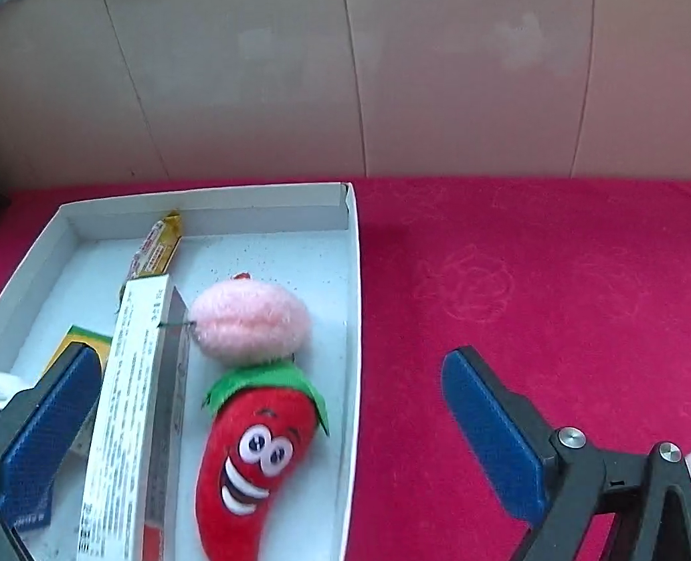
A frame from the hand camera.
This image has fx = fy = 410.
(1) Say the depth of the plush ball seen at (253,320).
Solution: roughly 18.0 centimetres
(2) How far back from the lens is the chilli toy seen at (253,471)?
Solution: roughly 15.7 centimetres
(3) Can you tell how much farther the camera is from the spot at (246,237) than from the tray seen at (353,303)?
Solution: roughly 8.7 centimetres
(4) What's the range from the camera to the spot at (569,420)?
Solution: roughly 19.5 centimetres
